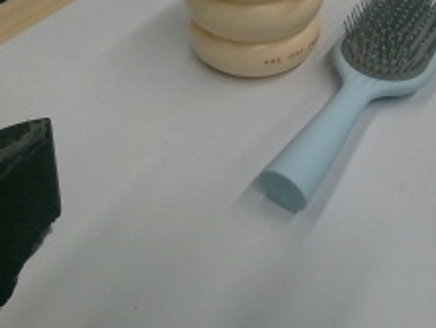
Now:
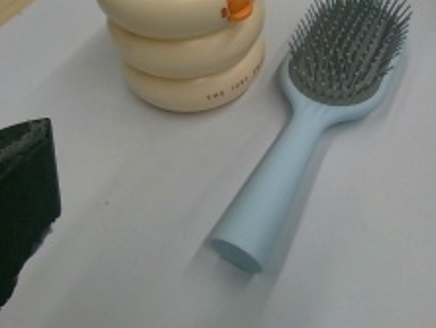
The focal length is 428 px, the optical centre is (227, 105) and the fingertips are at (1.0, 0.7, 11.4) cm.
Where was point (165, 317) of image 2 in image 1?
[212, 239]
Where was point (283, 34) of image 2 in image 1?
[339, 18]
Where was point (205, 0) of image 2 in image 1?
out of view
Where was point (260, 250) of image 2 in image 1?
[306, 186]
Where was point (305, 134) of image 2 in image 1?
[352, 101]
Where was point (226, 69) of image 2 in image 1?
[285, 39]
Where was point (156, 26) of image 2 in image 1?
out of view
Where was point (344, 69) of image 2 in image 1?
[394, 48]
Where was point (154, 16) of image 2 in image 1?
out of view
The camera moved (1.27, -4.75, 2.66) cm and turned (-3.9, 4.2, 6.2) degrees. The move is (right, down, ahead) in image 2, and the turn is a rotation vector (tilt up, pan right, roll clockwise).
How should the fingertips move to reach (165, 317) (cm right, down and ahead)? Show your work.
Match in image 1: (212, 239)
Lens distortion: small
Corrected for the turn = (212, 239) rotated by (3.9, -4.2, -6.2) degrees = (194, 211)
Disparity in y = 211 - 317 = -106 px
Pixels from centre = 211 - 105 = 106 px
Depth = (focal length * move down - pixels from centre * move ahead) / disparity = (428 * (-4.75) - 106 * 2.66) / (-106) = (-2033 - 281.96) / (-106) = -2314.96 / (-106) = 21.8 cm
Right of the camera = (x - centre x) * depth / focal length = (165 - 227) * 21.8 / 428 = -3.2 cm
Down from the camera = (y - centre y) * depth / focal length = (317 - 105) * 21.8 / 428 = 10.8 cm
Offset = (right, down, depth) - fingertips = (-3.2, 10.8, 21.8) - (1.0, 0.7, 11.4) = (-4.2, 10.1, 10.4) cm
Would closing now pinch that exact spot? no
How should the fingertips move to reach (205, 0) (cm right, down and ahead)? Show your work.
Match in image 1: out of view, so can't triangulate
Estimated depth ~ 22.7 cm
Right of the camera = (x - centre x) * depth / focal length = (205 - 227) * 22.7 / 428 = -1.2 cm
Down from the camera = (y - centre y) * depth / focal length = (0 - 105) * 22.7 / 428 = -5.6 cm
Offset = (right, down, depth) - fingertips = (-1.2, -5.6, 22.7) - (1.0, 0.7, 11.4) = (-2.2, -6.3, 11.3) cm
Would closing now pinch that exact spot? no
